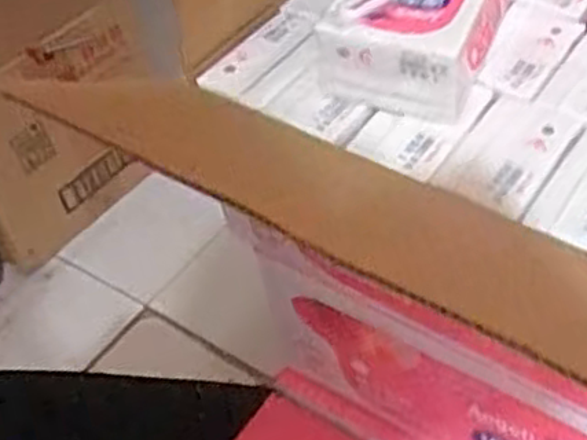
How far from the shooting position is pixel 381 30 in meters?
0.36

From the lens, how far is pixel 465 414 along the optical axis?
0.47 metres

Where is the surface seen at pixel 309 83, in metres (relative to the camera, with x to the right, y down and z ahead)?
(0.008, -0.064, 0.407)

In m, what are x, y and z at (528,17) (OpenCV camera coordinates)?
(0.118, -0.102, 0.423)

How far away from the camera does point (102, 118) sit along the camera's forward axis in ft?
3.51

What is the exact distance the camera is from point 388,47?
36.2 centimetres

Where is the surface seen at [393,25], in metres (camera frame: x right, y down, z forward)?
(0.042, -0.082, 0.364)

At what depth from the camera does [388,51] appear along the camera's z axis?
1.192 ft

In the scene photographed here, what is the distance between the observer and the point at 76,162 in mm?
1115

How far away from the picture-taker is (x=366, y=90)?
385 millimetres

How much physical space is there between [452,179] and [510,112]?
49 millimetres

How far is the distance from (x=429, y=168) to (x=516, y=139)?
4.0cm

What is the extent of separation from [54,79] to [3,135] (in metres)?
0.08

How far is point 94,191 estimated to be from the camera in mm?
1156

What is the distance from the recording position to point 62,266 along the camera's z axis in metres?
1.16
